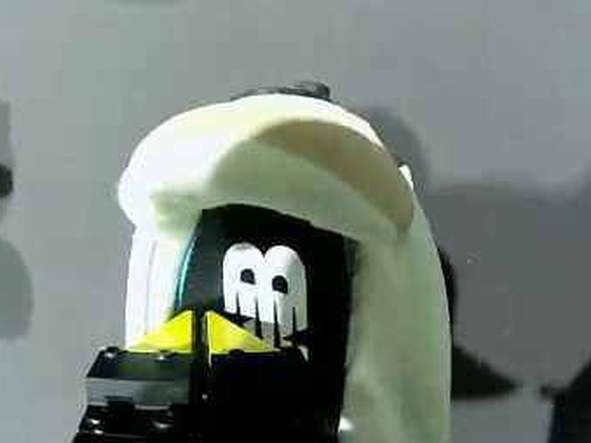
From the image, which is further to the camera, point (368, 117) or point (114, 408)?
point (368, 117)

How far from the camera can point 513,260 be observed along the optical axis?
0.16 m

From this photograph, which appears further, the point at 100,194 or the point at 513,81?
the point at 100,194

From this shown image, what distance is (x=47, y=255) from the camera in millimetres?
189

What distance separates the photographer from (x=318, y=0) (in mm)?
171

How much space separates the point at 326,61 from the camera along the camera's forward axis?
17.1 cm

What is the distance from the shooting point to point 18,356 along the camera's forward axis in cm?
19.2

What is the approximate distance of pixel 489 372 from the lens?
0.516 ft

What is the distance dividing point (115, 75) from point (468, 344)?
0.24m

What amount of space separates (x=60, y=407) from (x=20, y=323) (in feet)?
0.21

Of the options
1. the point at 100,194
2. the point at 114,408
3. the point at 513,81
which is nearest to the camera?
the point at 114,408

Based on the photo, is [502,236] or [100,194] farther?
[100,194]

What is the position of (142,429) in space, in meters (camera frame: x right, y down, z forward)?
(-0.029, 0.044, 0.063)

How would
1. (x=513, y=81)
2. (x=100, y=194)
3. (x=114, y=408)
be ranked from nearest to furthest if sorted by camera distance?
1. (x=114, y=408)
2. (x=513, y=81)
3. (x=100, y=194)

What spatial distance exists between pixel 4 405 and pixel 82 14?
30.5 centimetres

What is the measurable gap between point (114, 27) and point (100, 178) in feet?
0.32

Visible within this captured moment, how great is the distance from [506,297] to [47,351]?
26.4cm

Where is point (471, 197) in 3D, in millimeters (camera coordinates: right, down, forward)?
(84, -9, 161)

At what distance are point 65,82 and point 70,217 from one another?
8.9 cm

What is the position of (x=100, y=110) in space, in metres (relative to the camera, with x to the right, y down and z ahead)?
(-0.112, -0.064, 0.186)

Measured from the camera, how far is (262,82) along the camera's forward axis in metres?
0.17

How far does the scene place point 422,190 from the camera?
0.539ft

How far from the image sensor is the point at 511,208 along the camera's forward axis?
15.8 cm
